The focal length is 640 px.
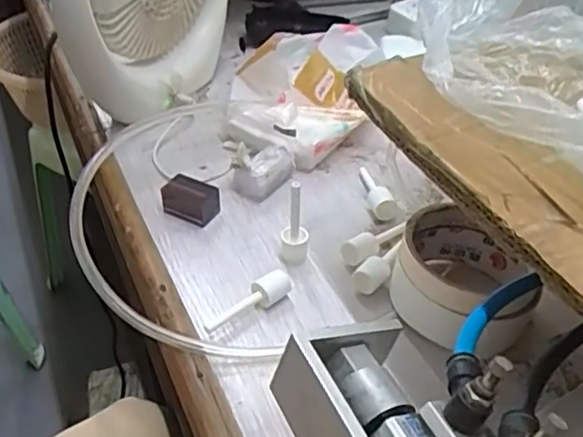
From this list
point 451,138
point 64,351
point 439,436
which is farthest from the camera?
point 64,351

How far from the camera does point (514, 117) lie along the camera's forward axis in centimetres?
28.0

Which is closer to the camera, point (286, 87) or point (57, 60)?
point (286, 87)

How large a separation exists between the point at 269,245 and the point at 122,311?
5.07 inches

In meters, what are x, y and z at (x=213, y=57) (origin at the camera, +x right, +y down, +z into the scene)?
(-0.077, -0.159, 0.630)

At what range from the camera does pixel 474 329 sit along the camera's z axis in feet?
0.953

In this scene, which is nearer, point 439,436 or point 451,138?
point 439,436

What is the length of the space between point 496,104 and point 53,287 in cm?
123.6

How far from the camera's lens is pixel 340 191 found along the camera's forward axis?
522mm

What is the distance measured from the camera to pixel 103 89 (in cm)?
53.1

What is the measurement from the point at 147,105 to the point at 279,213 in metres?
0.165

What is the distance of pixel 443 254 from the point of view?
1.463 feet

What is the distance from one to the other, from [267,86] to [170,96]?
0.094 meters

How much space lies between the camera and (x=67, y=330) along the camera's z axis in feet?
4.684

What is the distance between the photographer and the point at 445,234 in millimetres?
436

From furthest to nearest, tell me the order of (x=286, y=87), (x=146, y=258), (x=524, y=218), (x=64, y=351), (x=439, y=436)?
(x=64, y=351) > (x=286, y=87) > (x=146, y=258) > (x=524, y=218) > (x=439, y=436)

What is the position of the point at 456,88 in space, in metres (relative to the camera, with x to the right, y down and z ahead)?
(0.079, -0.062, 0.310)

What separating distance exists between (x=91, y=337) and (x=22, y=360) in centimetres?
17.3

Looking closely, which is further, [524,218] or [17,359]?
[17,359]

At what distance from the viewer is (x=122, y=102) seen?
0.546 metres

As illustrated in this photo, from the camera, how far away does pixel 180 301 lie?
41.6cm

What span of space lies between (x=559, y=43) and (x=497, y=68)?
36 millimetres

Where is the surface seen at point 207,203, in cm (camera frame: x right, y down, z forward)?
(-6.3, -1.1, 47.7)
